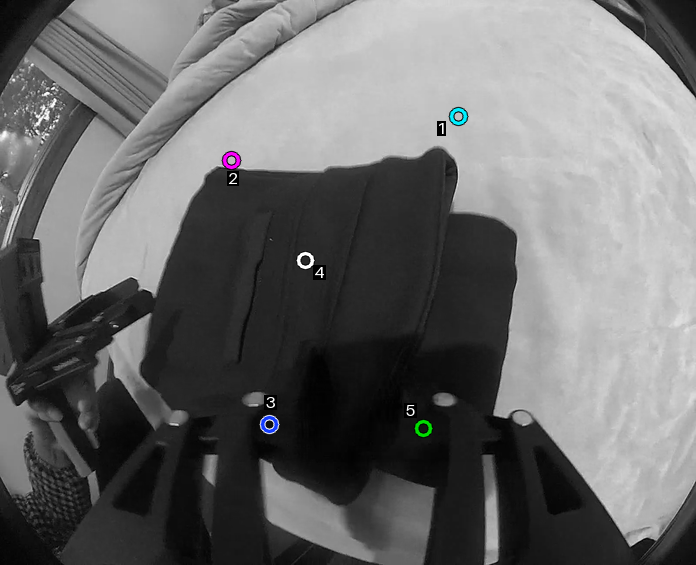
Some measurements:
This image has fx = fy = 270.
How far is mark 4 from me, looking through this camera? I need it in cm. About 15.3 centimeters
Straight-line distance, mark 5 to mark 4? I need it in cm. About 11.3 centimeters
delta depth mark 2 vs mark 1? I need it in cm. About 12.6 centimeters
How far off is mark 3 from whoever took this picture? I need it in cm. About 6.7 centimeters
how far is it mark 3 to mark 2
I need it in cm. About 40.2 centimeters
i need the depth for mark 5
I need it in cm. About 6.7 centimeters
